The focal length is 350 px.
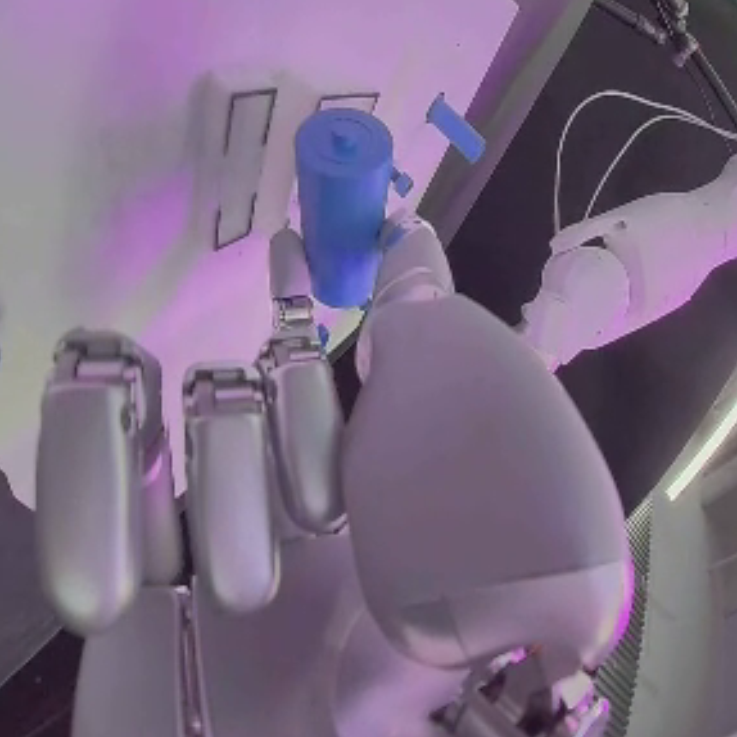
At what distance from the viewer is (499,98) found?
350 millimetres

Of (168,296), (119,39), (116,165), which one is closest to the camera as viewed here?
(119,39)

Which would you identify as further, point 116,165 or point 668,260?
point 668,260

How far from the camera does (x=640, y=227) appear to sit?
0.284m

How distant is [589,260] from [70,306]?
0.384 meters

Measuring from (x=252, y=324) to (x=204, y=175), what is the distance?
0.122 metres

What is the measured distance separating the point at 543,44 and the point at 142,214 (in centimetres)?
49.5

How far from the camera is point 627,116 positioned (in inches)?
18.98

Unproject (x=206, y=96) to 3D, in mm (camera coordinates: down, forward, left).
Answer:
(-68, 90, 52)

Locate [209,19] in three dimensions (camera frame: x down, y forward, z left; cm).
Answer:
(-7.8, 7.2, 4.6)

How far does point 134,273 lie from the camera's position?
0.113 meters

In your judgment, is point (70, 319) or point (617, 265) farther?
point (617, 265)

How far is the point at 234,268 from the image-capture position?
0.552ft

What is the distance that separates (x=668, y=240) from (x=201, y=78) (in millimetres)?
408

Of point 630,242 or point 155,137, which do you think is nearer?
point 155,137

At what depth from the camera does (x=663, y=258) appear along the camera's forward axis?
0.273 metres

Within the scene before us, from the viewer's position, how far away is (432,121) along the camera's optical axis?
20.9 centimetres

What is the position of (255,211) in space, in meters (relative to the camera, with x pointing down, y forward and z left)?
(-0.051, 0.132, 0.047)

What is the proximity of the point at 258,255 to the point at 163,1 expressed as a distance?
123 mm

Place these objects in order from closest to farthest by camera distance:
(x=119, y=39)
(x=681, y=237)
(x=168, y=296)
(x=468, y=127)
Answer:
(x=119, y=39), (x=168, y=296), (x=468, y=127), (x=681, y=237)

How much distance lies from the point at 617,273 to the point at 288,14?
1.106 ft

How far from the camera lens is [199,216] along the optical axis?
0.124m

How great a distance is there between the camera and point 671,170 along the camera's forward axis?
476mm
